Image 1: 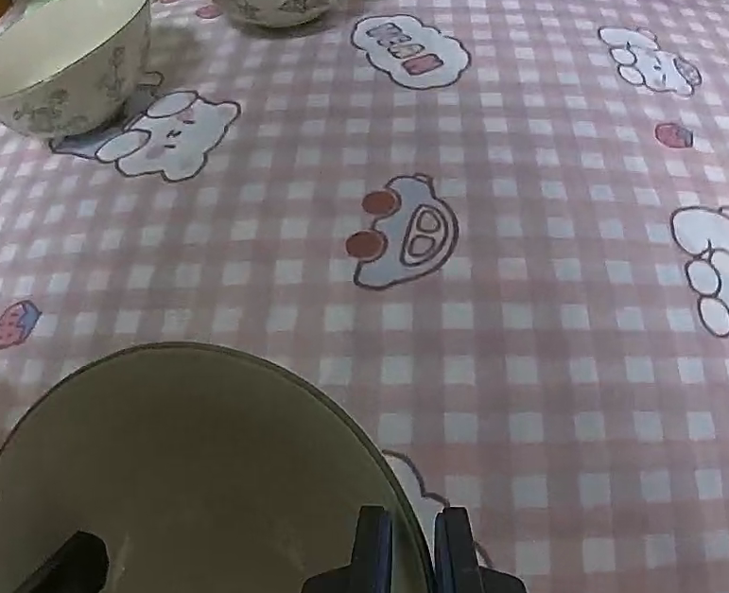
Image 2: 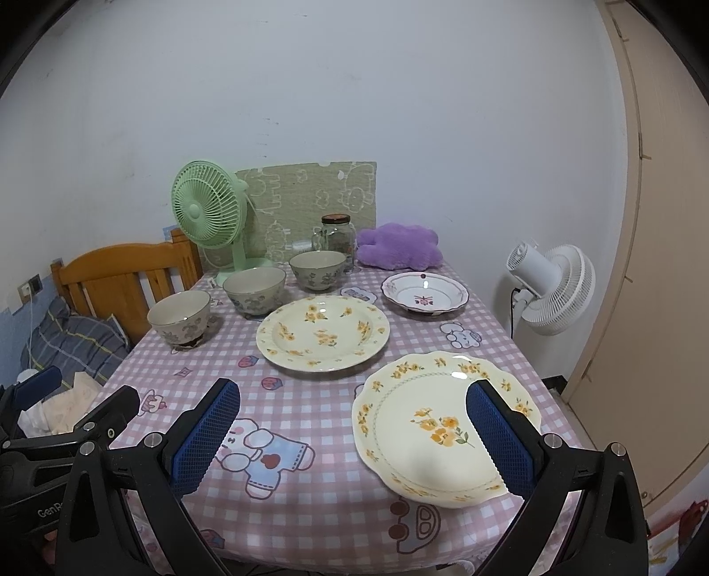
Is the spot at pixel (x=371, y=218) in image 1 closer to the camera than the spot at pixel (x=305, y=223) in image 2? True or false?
true
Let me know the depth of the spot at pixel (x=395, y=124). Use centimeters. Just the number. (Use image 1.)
30.0
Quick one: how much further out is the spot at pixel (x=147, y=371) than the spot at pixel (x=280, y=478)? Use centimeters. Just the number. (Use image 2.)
12.6
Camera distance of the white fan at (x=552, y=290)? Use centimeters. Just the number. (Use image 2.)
61.0
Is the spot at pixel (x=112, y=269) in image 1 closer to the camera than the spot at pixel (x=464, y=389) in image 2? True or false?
true
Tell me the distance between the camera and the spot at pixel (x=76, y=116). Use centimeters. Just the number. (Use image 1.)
28.9
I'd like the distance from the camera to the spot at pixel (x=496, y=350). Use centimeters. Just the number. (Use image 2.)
39.5
